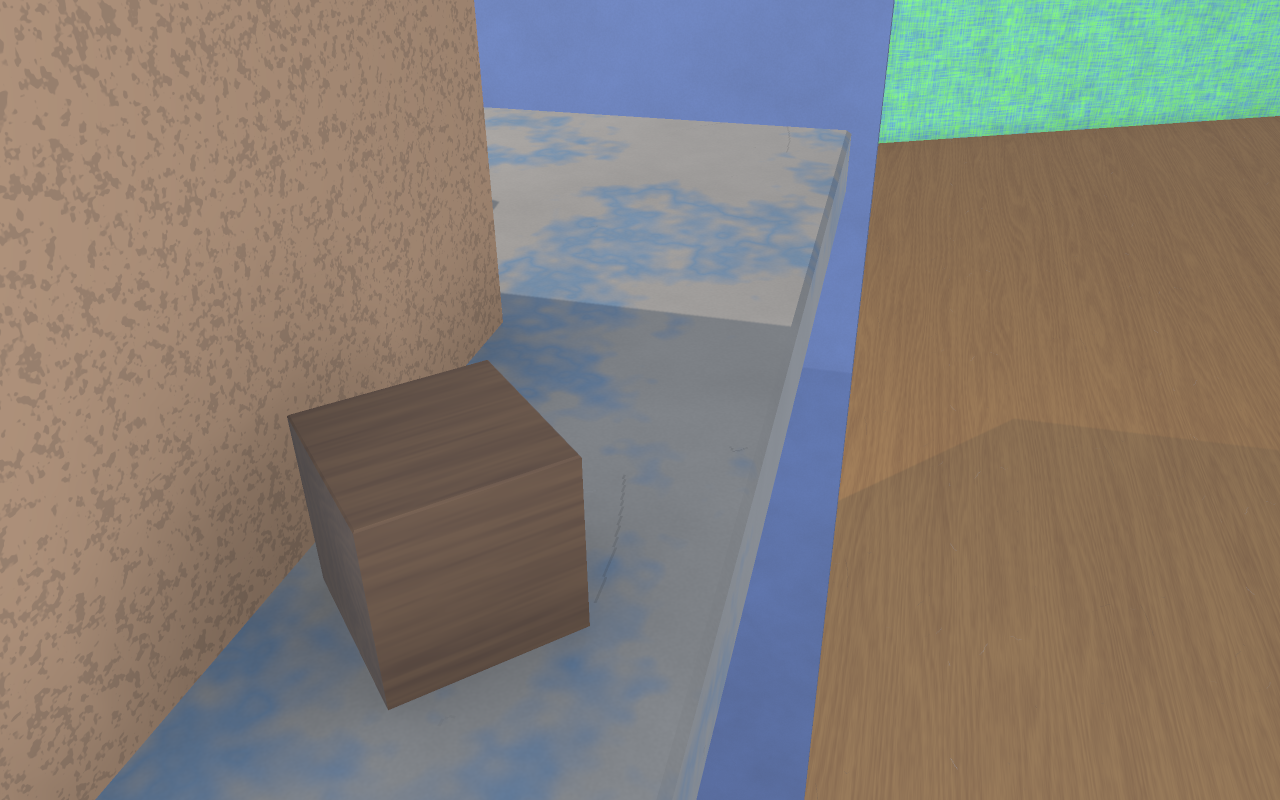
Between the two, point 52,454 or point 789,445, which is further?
point 789,445

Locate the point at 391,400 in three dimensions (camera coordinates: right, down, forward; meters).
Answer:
(-0.044, 0.000, 0.181)

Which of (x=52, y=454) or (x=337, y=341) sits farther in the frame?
(x=337, y=341)

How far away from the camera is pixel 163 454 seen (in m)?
0.160

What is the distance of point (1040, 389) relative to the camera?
1.651 metres

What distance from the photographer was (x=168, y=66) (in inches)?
5.90

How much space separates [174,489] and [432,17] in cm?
12.0

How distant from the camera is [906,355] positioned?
1.751 meters

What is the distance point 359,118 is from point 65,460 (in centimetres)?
9.1

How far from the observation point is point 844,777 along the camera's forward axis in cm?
102.0

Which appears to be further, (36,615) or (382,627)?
(382,627)

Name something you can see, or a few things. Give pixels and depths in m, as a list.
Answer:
- cube (444, 526): 0.158 m

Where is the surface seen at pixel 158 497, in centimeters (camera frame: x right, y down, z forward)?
(-7.5, 1.5, 16.0)

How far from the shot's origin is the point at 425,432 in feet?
0.565

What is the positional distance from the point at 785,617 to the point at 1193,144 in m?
2.583

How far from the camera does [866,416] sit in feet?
5.207

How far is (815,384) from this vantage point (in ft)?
1.892

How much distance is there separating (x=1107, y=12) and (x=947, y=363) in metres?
1.508
